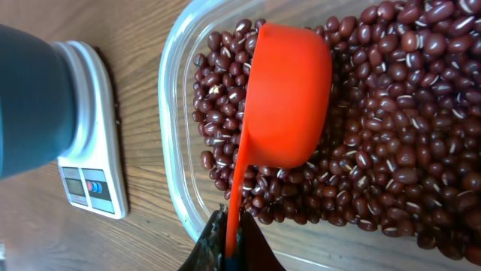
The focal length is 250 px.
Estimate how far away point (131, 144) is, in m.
0.278
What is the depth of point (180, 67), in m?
0.115
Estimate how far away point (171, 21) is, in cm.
21.8
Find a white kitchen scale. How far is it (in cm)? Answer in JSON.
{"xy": [89, 162], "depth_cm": 29.7}
